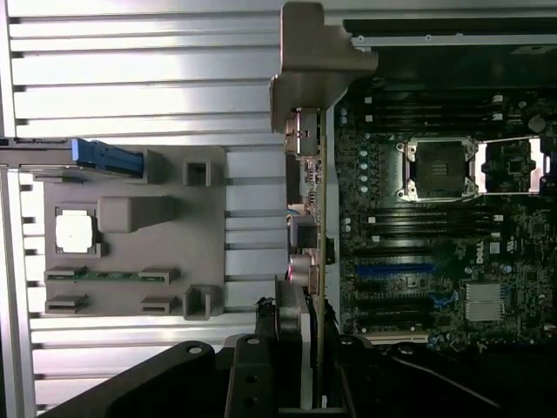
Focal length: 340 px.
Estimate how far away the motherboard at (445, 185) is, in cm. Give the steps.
True span ≈ 30.8 cm
Endpoints: (445, 91), (445, 349)
Span in the image = 349 - 91 = 258 px
Depth = focal length * true span / span in the image = 340 * 30.8 / 258 = 40.6 cm
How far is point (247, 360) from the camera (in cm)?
9.3
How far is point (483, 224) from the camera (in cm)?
40.3
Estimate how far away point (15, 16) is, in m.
0.41
